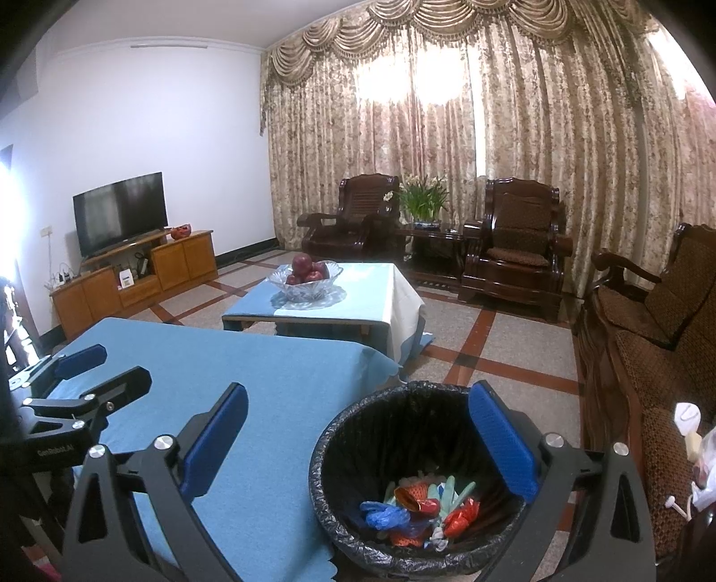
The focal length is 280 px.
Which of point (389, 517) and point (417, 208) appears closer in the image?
point (389, 517)

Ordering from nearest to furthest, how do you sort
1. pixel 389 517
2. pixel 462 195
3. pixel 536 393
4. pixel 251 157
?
pixel 389 517 → pixel 536 393 → pixel 462 195 → pixel 251 157

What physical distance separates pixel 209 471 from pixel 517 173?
2.82 meters

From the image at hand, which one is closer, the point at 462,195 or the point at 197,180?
the point at 462,195

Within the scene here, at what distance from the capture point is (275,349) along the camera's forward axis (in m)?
0.68

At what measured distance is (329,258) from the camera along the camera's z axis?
2.62 meters

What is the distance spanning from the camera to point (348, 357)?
637mm

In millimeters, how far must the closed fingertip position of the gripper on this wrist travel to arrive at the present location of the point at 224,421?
66

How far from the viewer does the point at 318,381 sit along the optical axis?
0.56 meters

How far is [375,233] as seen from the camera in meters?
2.52

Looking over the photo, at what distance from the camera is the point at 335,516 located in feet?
0.87

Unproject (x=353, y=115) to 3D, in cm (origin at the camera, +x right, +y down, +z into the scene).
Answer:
(-5.5, -226.2, 273.3)

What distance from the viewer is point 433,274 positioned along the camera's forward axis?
2.30 metres

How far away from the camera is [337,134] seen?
2.96 metres

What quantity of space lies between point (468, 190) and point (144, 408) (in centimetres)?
284.0

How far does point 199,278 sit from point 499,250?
3.14 m

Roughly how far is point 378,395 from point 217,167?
3.81 metres

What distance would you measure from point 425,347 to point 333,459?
1229mm

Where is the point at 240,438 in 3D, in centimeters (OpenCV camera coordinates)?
(-20.7, 23.6, 41.5)

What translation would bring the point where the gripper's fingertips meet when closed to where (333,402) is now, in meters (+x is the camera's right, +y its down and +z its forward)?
(-0.047, 0.149, 0.374)

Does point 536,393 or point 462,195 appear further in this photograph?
point 462,195

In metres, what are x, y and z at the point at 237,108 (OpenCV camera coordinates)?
(-1.763, -2.884, 2.998)

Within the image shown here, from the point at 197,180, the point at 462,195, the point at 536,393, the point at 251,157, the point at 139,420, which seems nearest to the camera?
the point at 139,420

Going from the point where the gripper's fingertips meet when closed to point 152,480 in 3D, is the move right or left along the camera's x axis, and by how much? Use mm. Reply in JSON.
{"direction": "left", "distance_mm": 59}

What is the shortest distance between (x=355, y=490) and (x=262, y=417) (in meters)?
0.22

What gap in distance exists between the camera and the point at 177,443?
2.69 inches

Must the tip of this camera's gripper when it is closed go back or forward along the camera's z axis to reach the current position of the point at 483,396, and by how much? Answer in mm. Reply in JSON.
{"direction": "back", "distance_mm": 27}
